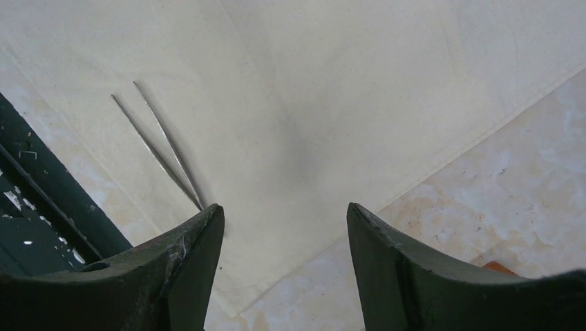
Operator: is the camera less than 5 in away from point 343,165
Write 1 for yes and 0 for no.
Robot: 0
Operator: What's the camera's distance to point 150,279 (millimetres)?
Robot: 71 mm
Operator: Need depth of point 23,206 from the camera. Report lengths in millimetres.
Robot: 235 mm
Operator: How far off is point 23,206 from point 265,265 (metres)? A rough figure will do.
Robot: 0.20 m
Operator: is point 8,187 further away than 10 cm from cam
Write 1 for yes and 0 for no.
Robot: 1
